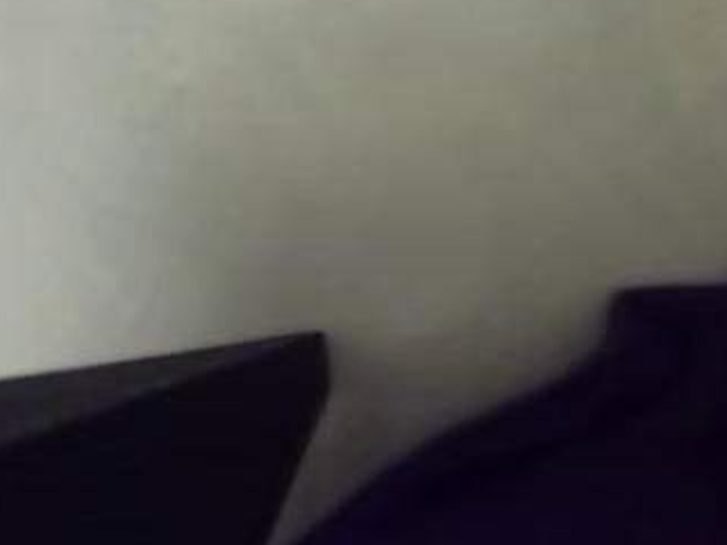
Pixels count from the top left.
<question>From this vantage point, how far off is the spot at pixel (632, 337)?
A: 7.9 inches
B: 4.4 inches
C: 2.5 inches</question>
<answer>B</answer>
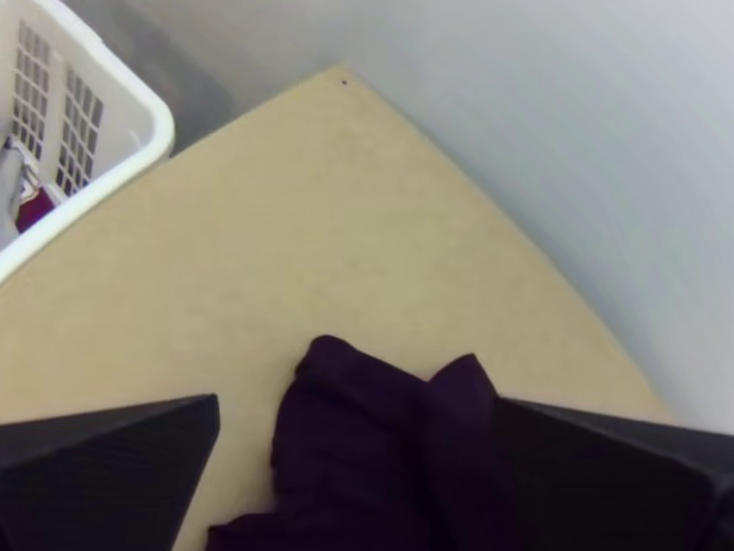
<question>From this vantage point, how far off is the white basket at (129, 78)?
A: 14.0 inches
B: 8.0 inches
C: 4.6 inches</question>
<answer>A</answer>
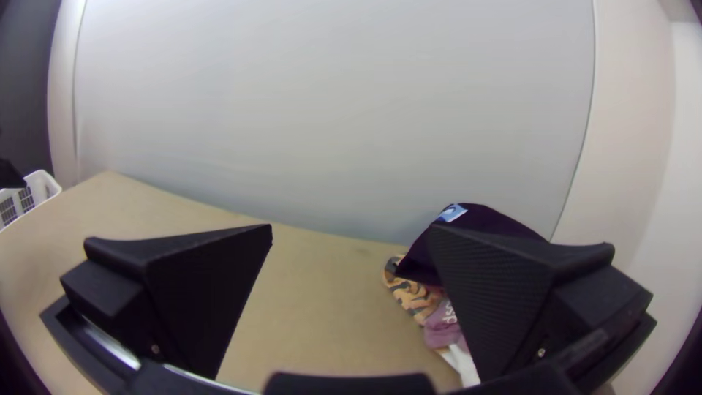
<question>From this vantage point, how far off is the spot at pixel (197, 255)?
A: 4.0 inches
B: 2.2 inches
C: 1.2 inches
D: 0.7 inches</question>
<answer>B</answer>
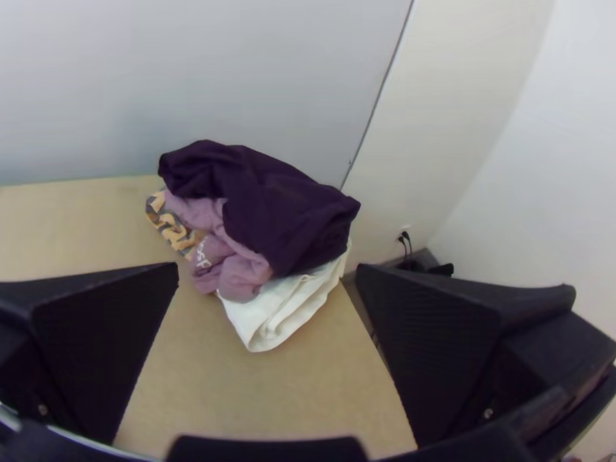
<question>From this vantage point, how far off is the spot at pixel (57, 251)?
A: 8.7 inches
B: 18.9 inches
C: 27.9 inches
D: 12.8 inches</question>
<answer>D</answer>
